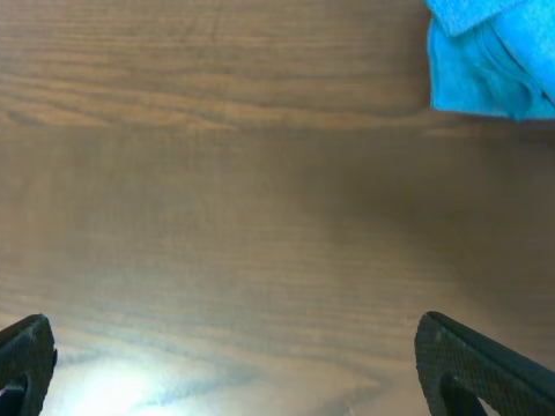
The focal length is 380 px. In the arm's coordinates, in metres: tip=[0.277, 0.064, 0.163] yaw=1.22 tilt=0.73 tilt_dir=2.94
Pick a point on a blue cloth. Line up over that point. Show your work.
Blue cloth: pixel (513, 47)
Spot straight below the gripper: (262, 327)
Gap right in the image ≈ 0.177 m
Gap up in the image ≈ 0.185 m
Image right, in the arm's axes = (cos(yaw), sin(yaw)) = (cos(1.22), sin(1.22)) = (0.344, 0.939)
Image up, in the arm's axes = (-sin(yaw), cos(yaw)) = (-0.939, 0.344)
Move = gap right × image right + gap up × image up = 0.177 × (0.344, 0.939) + 0.185 × (-0.939, 0.344) = (-0.113, 0.230) m
New position = tip + move = (0.277, 0.064) + (-0.113, 0.230) = (0.164, 0.294) m
Distance to move = √((-0.113)² + 0.230²) = 0.256 m
Lined up before the move (within 0.02 m)? 0.256 ≥ 0.02, so no
